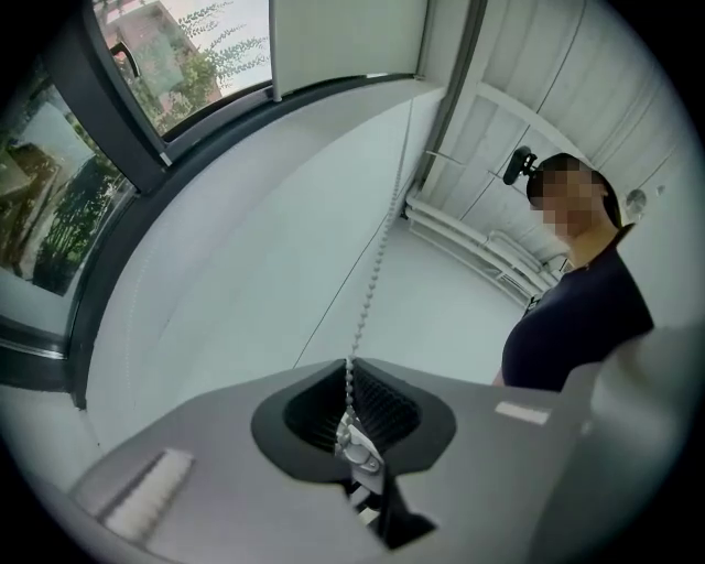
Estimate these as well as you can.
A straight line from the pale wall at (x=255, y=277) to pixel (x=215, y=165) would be 0.253 m long.
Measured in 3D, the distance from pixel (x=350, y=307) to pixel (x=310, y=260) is 1.271 m.
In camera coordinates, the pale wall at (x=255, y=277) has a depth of 0.265 m.
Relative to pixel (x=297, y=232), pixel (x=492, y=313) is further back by 1.383 m.
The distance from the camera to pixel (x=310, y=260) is 0.427 m.
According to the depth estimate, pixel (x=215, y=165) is 0.244 m from the camera.
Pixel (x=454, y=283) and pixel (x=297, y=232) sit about 2.020 m from each other.
